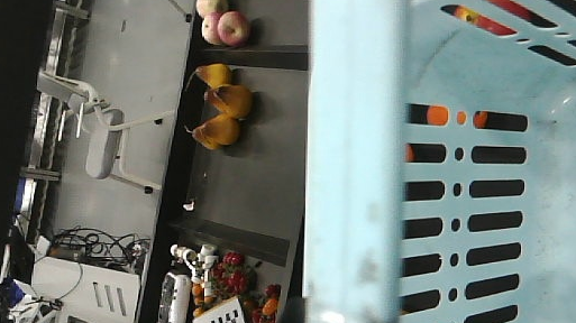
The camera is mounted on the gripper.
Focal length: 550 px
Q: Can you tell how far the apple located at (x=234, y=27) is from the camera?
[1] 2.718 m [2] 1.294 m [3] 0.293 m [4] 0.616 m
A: 2
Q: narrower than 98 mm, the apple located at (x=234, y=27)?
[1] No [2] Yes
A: 2
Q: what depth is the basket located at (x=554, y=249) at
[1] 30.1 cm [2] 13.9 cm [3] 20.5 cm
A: 1
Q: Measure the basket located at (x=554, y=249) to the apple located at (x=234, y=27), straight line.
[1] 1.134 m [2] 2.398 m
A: 1
